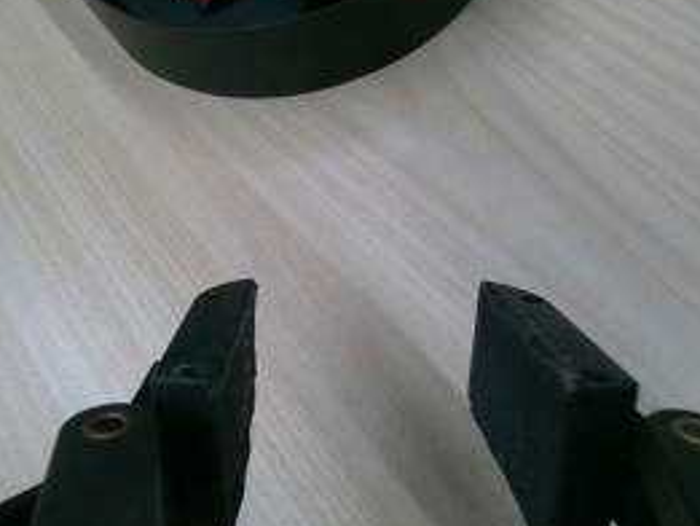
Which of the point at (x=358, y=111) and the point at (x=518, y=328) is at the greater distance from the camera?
point at (x=358, y=111)
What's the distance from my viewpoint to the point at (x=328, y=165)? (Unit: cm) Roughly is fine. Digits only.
17
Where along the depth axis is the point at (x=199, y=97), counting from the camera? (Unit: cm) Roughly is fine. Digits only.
19
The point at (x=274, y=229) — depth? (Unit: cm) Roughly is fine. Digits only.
17
